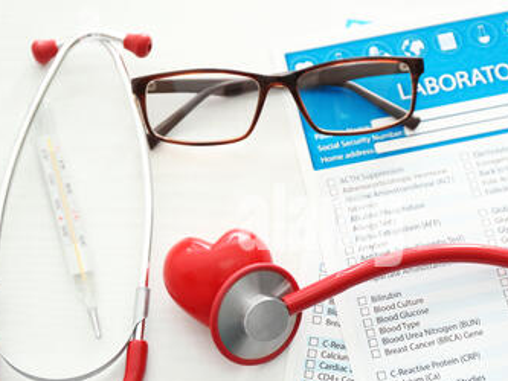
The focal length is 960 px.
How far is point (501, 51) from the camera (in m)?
0.509
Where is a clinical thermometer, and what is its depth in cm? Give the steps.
Location: (66, 214)
Endpoints: (41, 107), (99, 336)
Size in the image = sqrt((99 - 41)^2 + (336 - 107)^2) = 236 px
True size: about 11.8 cm
Distance from the camera = focal length * true size / size in the image = 960 * 11.8 / 236 = 48.0 cm
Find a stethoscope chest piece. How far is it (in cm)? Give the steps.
Location: (254, 314)
Endpoints: (240, 361), (270, 264)
Size in the image = sqrt((270 - 240)^2 + (361 - 264)^2) = 102 px
True size: about 4.6 cm
Distance from the camera = focal length * true size / size in the image = 960 * 4.6 / 102 = 43.3 cm
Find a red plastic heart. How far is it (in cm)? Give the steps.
Location: (208, 268)
Endpoints: (170, 293), (257, 236)
Size in the image = sqrt((257 - 170)^2 + (293 - 236)^2) = 104 px
True size: about 4.8 cm
Distance from the camera = focal length * true size / size in the image = 960 * 4.8 / 104 = 44.3 cm
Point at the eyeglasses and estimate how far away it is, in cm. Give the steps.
Location: (246, 99)
Endpoints: (142, 108), (414, 90)
Size in the image = sqrt((414 - 142)^2 + (108 - 90)^2) = 273 px
True size: about 14.0 cm
Distance from the camera = focal length * true size / size in the image = 960 * 14.0 / 273 = 49.2 cm
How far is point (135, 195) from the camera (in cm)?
48.5
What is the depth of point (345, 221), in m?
0.481
